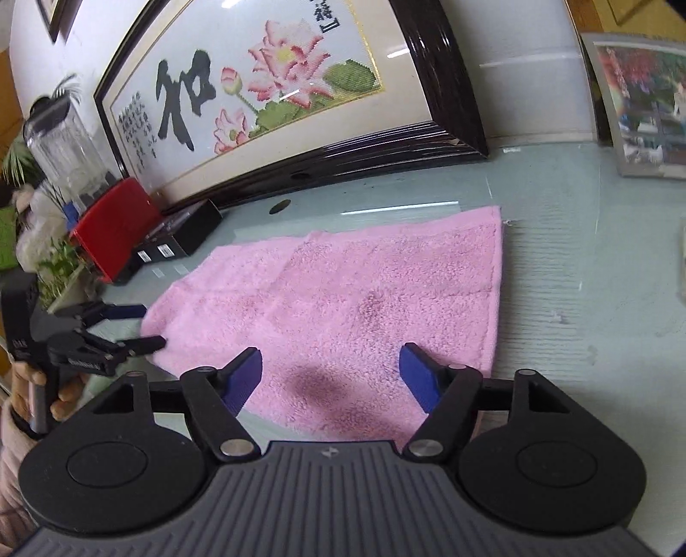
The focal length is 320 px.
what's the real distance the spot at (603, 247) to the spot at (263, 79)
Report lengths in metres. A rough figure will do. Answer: 0.42m
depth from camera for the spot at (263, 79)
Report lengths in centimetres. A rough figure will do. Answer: 36cm
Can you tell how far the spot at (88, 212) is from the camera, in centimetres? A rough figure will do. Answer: 49cm
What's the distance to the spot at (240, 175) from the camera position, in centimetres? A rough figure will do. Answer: 49cm
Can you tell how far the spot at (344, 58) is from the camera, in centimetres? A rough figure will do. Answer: 30cm
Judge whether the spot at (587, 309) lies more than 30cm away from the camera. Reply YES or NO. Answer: NO
